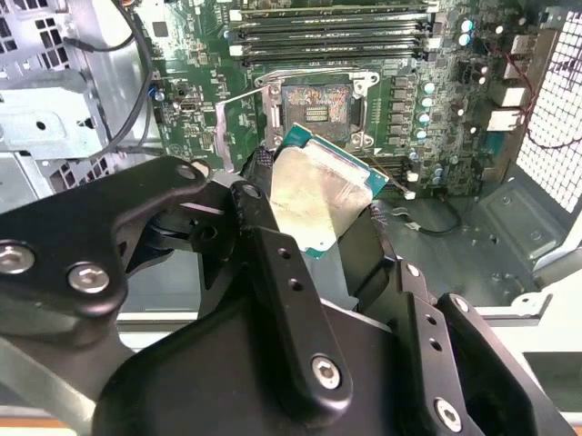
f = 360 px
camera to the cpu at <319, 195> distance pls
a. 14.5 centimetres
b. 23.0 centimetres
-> a
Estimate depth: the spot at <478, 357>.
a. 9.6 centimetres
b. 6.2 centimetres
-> a
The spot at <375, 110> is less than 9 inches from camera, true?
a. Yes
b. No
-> b
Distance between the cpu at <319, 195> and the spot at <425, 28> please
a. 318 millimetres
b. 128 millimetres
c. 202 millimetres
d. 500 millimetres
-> c
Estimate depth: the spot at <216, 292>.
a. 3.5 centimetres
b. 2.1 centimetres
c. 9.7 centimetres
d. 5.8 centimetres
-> c
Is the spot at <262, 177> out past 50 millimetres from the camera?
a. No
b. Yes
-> b
